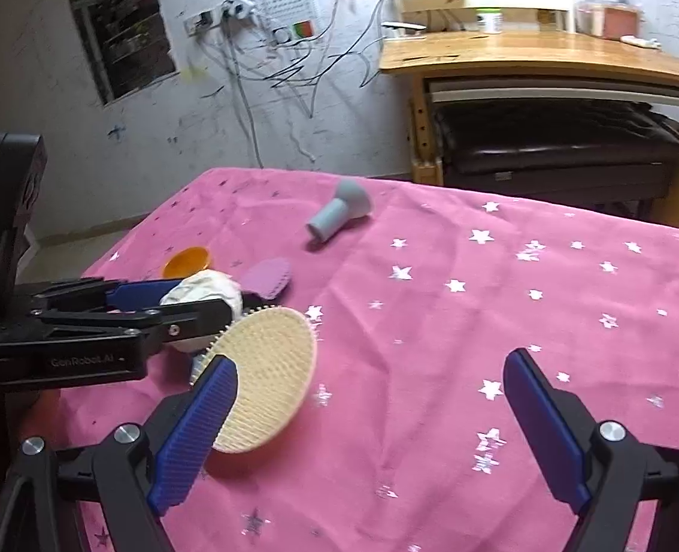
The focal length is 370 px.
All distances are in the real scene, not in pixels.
direct distance the spot at pixel (87, 156)–the spot at pixel (346, 319): 238.3 centimeters
distance from camera to the spot at pixel (275, 268): 24.8 centimeters
sensor-to-spot at pixel (520, 343) distance: 17.4 centimeters
Distance (the spot at pixel (402, 401), the spot at pixel (487, 541)): 7.9 centimeters
